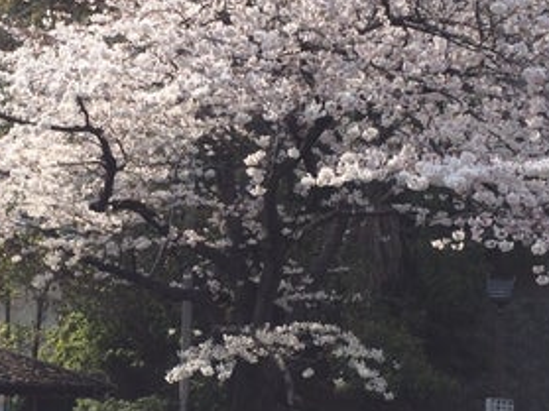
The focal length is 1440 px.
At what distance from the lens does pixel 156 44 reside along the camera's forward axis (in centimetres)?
1454

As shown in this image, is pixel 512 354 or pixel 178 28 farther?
pixel 512 354

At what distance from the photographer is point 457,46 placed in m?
14.1

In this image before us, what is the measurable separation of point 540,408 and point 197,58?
13896 millimetres

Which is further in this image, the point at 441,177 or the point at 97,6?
the point at 97,6

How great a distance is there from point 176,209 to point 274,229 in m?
2.78

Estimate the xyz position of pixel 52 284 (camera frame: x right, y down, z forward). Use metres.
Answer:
(-3.59, 1.27, 23.12)

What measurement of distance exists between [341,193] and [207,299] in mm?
1906

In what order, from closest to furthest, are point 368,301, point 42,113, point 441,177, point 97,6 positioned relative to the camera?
point 441,177 → point 42,113 → point 97,6 → point 368,301

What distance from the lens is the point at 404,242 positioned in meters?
22.1

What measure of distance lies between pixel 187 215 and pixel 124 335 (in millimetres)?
6759

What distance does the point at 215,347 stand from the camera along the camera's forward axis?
14888 millimetres

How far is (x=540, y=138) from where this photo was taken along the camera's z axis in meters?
14.0

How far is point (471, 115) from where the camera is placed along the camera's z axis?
14.2m

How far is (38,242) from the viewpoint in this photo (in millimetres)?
18225

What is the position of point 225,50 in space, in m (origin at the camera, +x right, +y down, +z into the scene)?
(-0.48, -1.50, 13.97)

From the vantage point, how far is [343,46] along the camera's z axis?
14012 mm

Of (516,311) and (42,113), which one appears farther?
(516,311)

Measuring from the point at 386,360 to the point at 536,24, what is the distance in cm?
956

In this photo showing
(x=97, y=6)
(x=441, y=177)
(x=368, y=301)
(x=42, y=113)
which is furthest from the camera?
(x=368, y=301)

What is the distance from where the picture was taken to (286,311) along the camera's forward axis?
59.3 feet

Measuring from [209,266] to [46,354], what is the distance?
791 centimetres

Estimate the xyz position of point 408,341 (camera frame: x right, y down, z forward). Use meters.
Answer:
(2.11, 2.15, 23.13)
